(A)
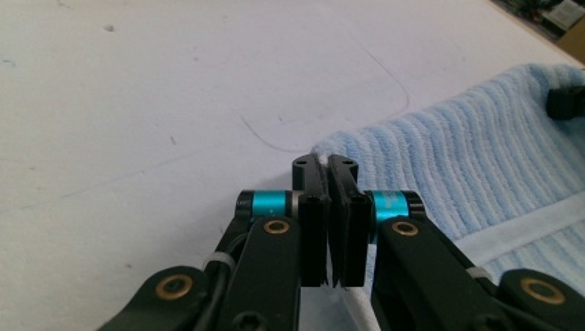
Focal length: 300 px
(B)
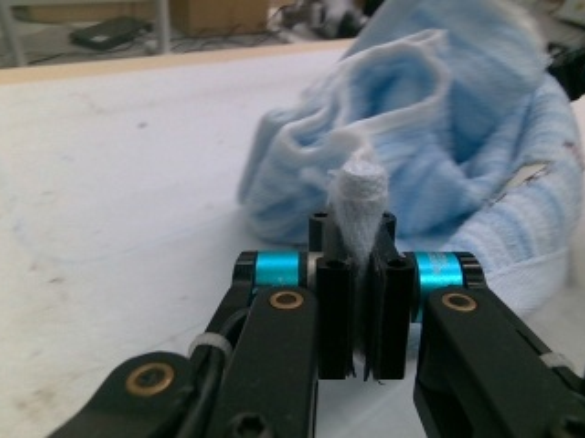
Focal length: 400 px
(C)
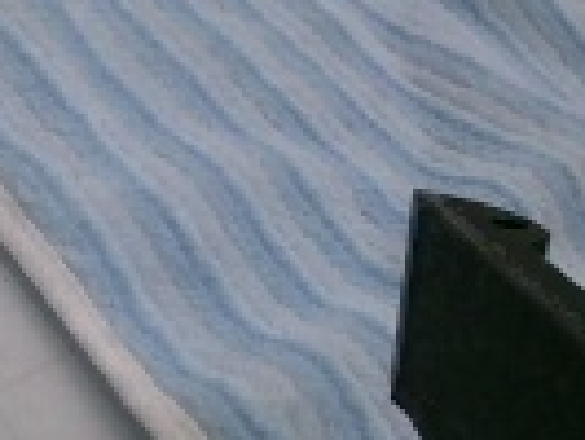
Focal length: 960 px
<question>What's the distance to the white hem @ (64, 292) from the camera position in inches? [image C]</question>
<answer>7</answer>
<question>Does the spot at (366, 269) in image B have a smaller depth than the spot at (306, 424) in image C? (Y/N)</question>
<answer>Y.</answer>
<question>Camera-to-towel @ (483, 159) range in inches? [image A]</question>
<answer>8</answer>
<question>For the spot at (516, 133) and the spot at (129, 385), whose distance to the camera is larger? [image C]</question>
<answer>spot at (516, 133)</answer>
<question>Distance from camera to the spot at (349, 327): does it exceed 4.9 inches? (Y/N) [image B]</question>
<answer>N.</answer>
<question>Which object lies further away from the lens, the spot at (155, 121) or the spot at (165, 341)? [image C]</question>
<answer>spot at (155, 121)</answer>
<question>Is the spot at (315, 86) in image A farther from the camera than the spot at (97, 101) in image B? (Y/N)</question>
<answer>N.</answer>
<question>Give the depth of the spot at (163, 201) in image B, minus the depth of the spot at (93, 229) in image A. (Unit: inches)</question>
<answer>4</answer>
